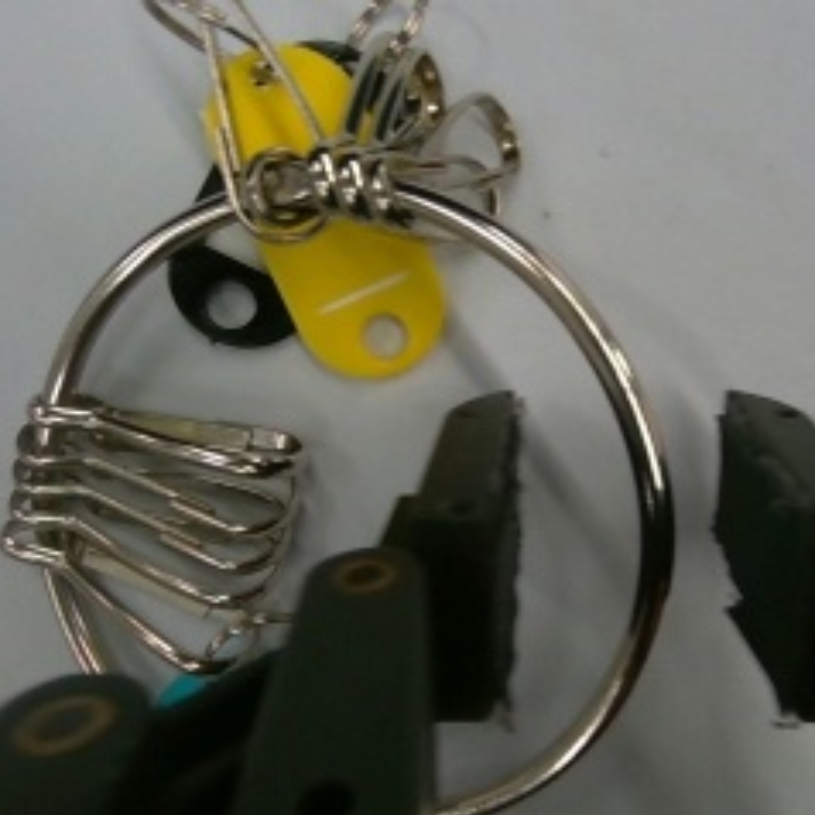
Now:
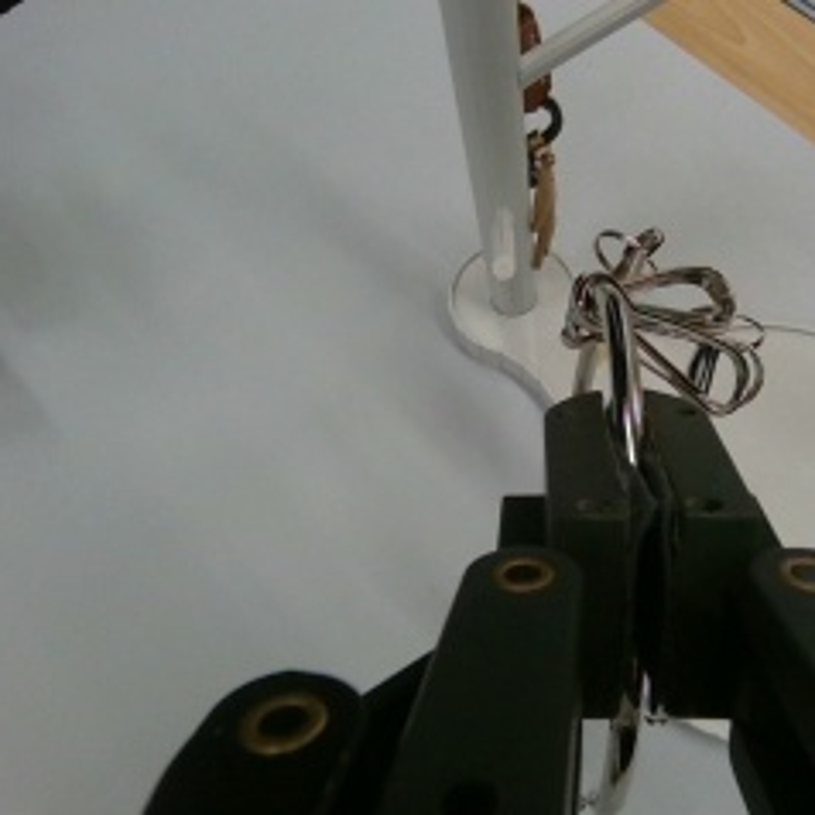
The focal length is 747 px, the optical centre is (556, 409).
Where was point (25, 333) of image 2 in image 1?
out of view
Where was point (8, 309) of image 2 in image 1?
out of view
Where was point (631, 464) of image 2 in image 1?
on the gripper
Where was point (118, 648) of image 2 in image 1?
out of view
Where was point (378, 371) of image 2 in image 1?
out of view
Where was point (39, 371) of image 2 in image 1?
out of view
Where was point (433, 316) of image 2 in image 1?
out of view
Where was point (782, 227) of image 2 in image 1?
out of view
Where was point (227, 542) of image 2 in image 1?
out of view
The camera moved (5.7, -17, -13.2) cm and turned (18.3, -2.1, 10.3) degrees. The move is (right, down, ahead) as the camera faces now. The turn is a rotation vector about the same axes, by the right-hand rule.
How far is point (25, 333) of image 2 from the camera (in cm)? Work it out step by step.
Match in image 1: out of view, so can't triangulate
Estimated depth ≈ 34.0 cm
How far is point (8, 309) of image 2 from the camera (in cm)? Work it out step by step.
Match in image 1: out of view, so can't triangulate
Estimated depth ≈ 34.5 cm
